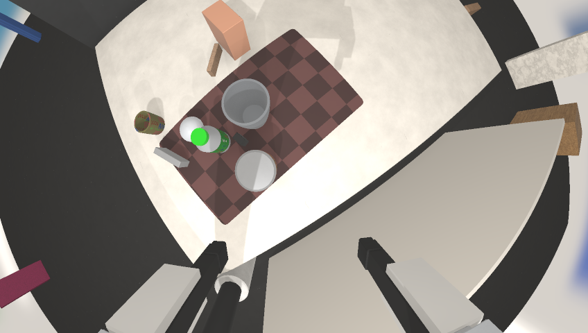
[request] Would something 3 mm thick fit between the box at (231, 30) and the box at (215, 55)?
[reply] yes
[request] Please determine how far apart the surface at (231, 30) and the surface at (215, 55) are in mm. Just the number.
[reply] 97
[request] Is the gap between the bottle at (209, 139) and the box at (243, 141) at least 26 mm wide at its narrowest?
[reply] no
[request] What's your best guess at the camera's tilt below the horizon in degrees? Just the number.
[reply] 85
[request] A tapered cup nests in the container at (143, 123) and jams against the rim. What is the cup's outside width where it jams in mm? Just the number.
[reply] 44
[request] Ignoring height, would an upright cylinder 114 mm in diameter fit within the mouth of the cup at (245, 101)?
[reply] no
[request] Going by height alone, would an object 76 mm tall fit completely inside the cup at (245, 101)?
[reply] yes
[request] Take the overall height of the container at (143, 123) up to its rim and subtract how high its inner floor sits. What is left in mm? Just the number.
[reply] 66
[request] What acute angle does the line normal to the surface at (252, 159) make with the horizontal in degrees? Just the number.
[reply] 90
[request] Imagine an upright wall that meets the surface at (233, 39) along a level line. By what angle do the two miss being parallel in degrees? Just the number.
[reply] 0
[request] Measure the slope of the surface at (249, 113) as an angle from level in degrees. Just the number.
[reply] 0
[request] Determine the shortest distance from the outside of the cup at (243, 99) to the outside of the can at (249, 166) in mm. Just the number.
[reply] 41
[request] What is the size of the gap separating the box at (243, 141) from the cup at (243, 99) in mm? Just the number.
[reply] 15
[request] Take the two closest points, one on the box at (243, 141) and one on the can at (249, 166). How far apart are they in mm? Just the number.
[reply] 23
